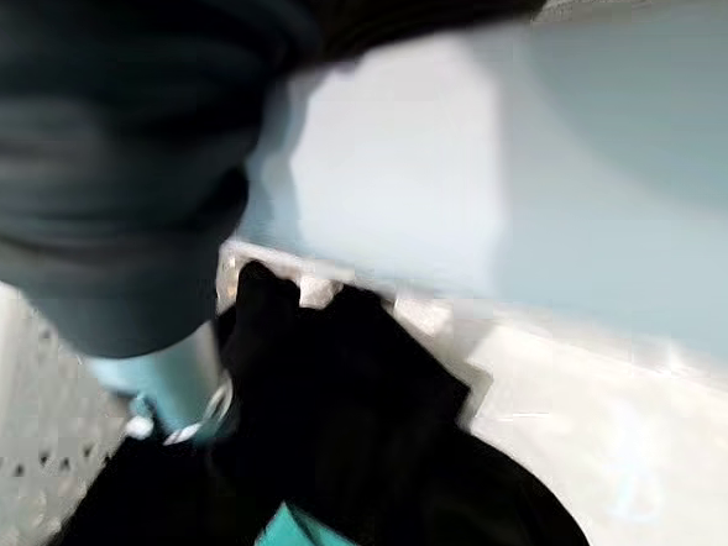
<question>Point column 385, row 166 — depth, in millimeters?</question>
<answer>65 millimeters, roughly.</answer>
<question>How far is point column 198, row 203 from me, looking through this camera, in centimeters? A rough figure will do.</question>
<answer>Depth: 6 centimeters.</answer>
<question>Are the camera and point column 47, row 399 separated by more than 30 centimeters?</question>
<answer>no</answer>
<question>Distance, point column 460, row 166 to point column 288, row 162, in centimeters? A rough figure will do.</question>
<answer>About 3 centimeters.</answer>
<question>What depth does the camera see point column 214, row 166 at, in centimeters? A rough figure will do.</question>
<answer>Looks like 6 centimeters.</answer>
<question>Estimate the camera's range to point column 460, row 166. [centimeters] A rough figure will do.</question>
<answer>Around 6 centimeters.</answer>
